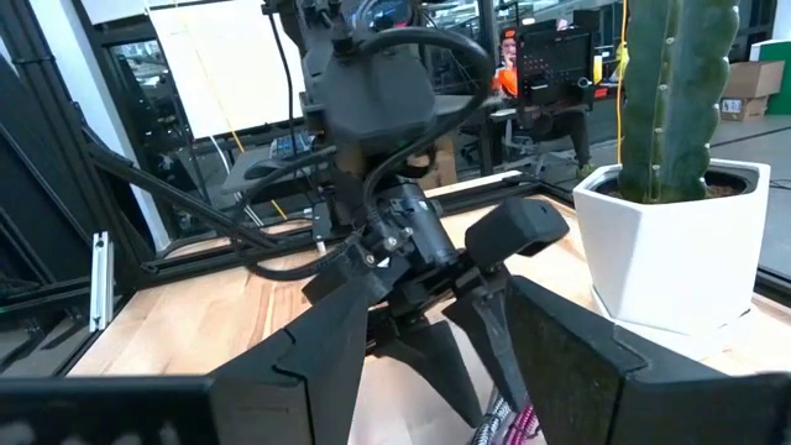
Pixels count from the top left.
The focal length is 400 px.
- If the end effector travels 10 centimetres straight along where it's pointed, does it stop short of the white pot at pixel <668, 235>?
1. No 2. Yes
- 2
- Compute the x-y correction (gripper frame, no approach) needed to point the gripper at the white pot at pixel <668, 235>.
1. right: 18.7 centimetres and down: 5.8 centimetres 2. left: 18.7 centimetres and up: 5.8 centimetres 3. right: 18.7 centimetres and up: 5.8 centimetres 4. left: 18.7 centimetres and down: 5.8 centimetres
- 1
